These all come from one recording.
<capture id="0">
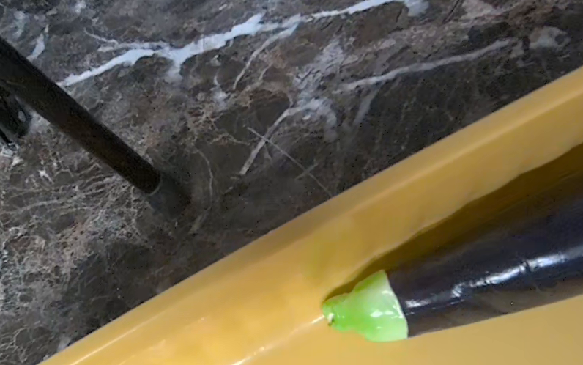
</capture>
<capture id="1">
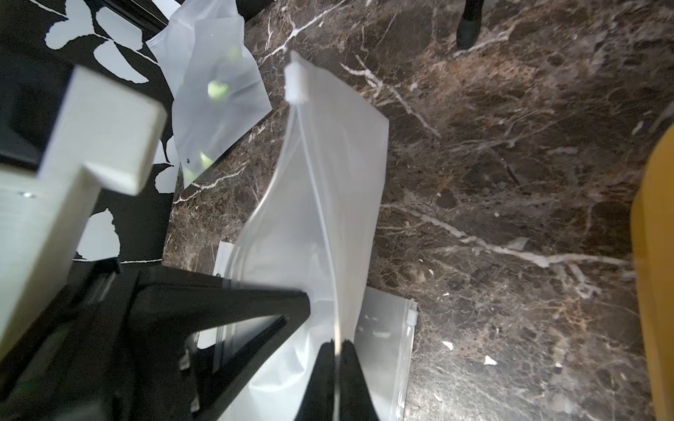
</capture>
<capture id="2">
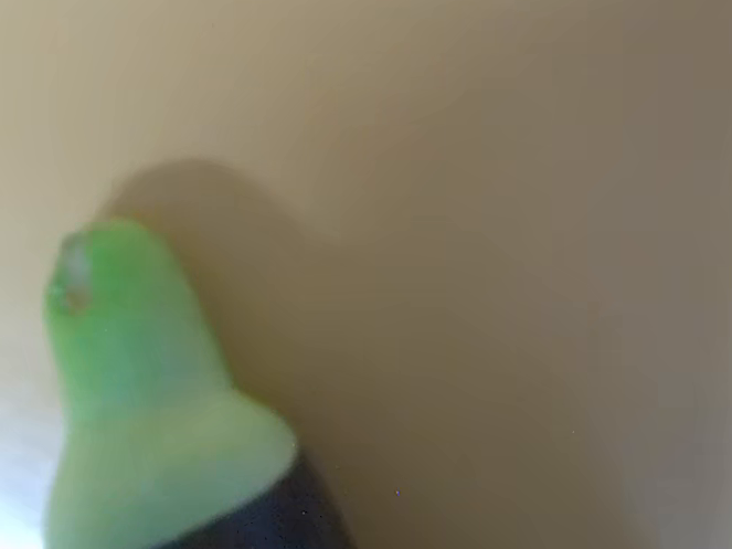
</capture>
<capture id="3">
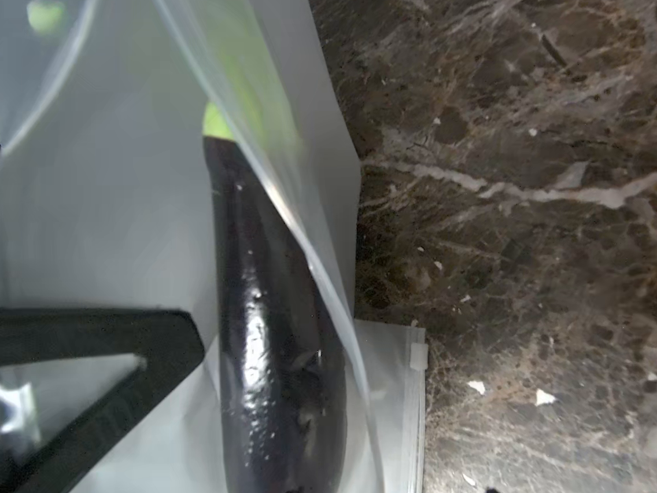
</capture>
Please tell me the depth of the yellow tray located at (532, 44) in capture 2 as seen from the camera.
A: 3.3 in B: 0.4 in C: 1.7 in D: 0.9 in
A
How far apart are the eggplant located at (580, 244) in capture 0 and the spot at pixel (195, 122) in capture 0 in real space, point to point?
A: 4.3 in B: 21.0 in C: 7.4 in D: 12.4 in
C
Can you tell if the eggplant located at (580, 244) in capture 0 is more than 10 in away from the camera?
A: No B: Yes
A
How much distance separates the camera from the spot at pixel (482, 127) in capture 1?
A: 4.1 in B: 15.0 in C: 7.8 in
C
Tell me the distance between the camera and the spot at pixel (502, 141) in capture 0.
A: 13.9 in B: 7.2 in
B
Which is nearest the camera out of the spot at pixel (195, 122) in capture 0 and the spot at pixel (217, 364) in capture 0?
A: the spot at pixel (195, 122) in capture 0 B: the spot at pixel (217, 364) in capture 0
B
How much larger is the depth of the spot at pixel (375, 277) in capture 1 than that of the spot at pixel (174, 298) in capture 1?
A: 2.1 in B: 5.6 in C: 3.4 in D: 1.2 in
B
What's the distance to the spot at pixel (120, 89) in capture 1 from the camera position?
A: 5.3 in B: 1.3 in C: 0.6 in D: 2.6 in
D
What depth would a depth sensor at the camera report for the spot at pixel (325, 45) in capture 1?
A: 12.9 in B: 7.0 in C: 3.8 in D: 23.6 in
A
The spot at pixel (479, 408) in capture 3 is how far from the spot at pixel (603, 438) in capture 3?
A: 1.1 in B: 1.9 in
B
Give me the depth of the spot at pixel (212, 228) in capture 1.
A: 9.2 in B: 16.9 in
B
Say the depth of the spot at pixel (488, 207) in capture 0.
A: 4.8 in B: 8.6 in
B
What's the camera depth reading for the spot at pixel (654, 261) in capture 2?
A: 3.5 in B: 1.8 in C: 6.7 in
A
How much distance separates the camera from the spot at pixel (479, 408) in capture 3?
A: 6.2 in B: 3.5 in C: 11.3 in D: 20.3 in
A
